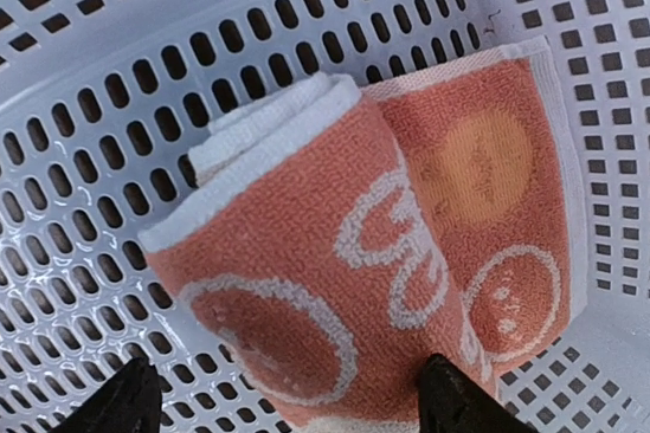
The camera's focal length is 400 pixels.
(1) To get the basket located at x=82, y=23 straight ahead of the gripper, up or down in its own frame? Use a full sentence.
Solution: To aim directly at the basket located at x=82, y=23, the end effector must shift, in its own frame, up.
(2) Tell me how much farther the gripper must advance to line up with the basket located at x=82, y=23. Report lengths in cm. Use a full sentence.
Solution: The approach-axis offset between the TCP and the basket located at x=82, y=23 is 4 cm.
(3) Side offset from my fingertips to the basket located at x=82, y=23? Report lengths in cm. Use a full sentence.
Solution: Measured left/right from the fingertips, the basket located at x=82, y=23 sits 6 cm to the left.
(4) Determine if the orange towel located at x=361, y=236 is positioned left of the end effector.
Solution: No
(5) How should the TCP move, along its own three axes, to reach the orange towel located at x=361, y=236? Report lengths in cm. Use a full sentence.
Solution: The fingertips will meet the orange towel located at x=361, y=236 after a gripper-frame move of 2 cm to the right, 4 cm up and 1 cm forward.
